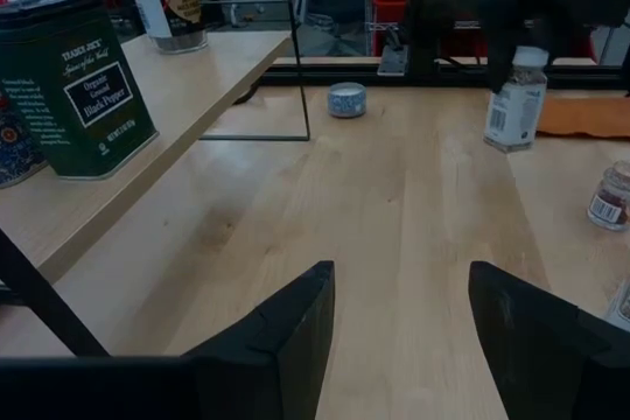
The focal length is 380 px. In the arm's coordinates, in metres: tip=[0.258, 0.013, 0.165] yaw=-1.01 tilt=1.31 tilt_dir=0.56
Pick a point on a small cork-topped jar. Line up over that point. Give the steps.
Small cork-topped jar: pixel (615, 195)
Going straight down, the gripper lands: below the picture
Error right in the picture: about 0.227 m
Error up in the picture: about 0.228 m
Picture right, in the arm's axes = (cos(yaw), sin(yaw)) = (cos(-1.01), sin(-1.01)) = (0.532, -0.847)
Picture up, in the arm's axes = (-sin(yaw), cos(yaw)) = (0.847, 0.532)
Move = error right * picture right + error up * picture up = 0.227 * (0.532, -0.847) + 0.228 * (0.847, 0.532) = (0.314, -0.071) m
Target = tip + move = (0.258, 0.013) + (0.314, -0.071) = (0.572, -0.058) m
Distance to move = sqrt(0.314^2 + (-0.071)^2) = 0.322 m
Lined up before the move (within 0.02 m)? 0.322 >= 0.02, so no
